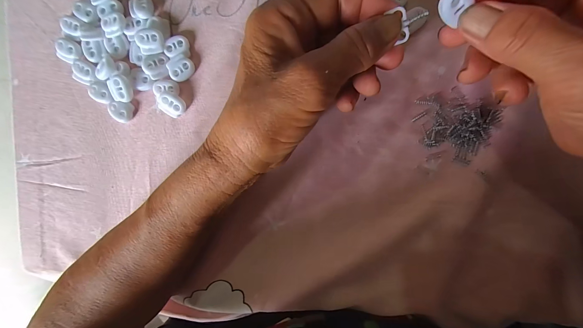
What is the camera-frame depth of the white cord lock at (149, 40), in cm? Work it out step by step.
Opposite edges: (135, 41), (164, 41)
Actual span across the line of sight ≈ 2.4 cm
Span in the image = 164 - 135 = 29 px
Focal length ≈ 250 px
Depth = focal length * actual span / span in the image = 250 * 2.4 / 29 = 20.7 cm
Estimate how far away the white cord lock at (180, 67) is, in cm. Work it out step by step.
Opposite edges: (168, 74), (193, 63)
Actual span across the line of sight ≈ 2.3 cm
Span in the image = sqrt((193 - 168)^2 + (74 - 63)^2) = 27 px
Depth = focal length * actual span / span in the image = 250 * 2.3 / 27 = 21.3 cm
